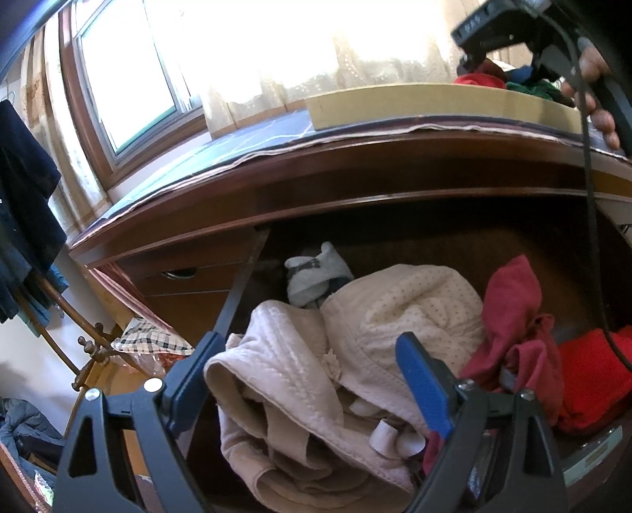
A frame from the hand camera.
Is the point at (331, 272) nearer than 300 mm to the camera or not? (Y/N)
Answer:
Y
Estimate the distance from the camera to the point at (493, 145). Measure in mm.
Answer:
116 mm
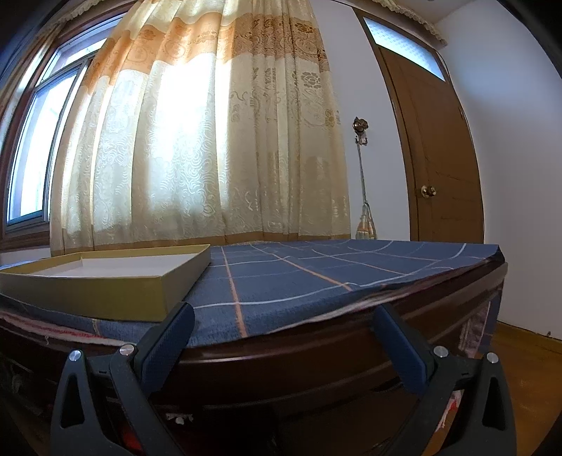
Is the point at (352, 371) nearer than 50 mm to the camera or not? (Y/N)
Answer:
N
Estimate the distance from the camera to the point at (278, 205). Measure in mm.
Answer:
676 mm
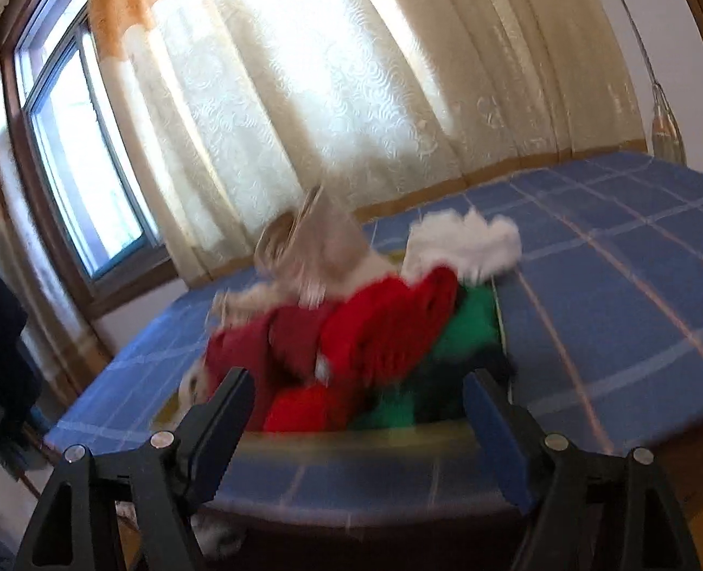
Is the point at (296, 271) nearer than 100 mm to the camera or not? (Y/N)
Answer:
N
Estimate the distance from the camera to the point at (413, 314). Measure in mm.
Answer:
195 mm
